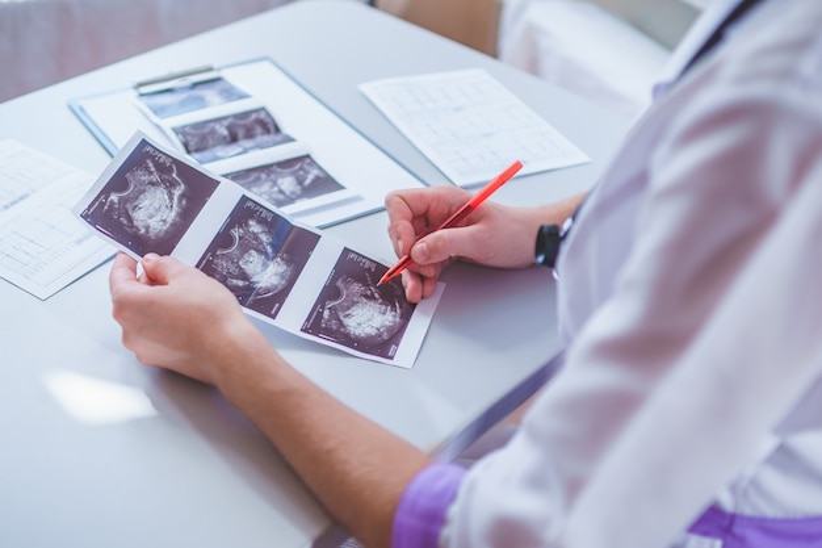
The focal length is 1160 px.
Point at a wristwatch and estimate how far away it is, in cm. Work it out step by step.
Position in the image: (550, 242)
Endpoints: (539, 263), (571, 216)
Size in pixels = sqrt((571 - 539)^2 + (263 - 216)^2) = 57 px
Physical size: about 4.5 cm
Distance from the camera = focal length * physical size / size in pixels = 1160 * 4.5 / 57 = 91.6 cm
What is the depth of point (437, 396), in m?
0.827
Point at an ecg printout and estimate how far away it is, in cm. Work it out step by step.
Position in the image: (470, 124)
Endpoints: (360, 87), (586, 160)
Size in pixels = sqrt((586 - 360)^2 + (160 - 87)^2) = 237 px
Physical size: about 22.8 cm
Distance from the camera = focal length * physical size / size in pixels = 1160 * 22.8 / 237 = 111.6 cm
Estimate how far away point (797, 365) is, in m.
0.623
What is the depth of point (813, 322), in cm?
61.8
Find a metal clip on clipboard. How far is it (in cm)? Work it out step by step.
Position in the image: (176, 80)
Endpoints: (134, 88), (218, 71)
Size in pixels = sqrt((218 - 134)^2 + (88 - 71)^2) = 86 px
Physical size: about 8.1 cm
Distance from the camera = focal length * physical size / size in pixels = 1160 * 8.1 / 86 = 109.3 cm
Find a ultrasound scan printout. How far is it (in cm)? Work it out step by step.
Position in the image: (255, 254)
Endpoints: (100, 175), (423, 338)
Size in pixels = sqrt((423 - 100)^2 + (338 - 175)^2) = 362 px
Physical size: about 27.4 cm
Distance from the camera = focal length * physical size / size in pixels = 1160 * 27.4 / 362 = 87.8 cm
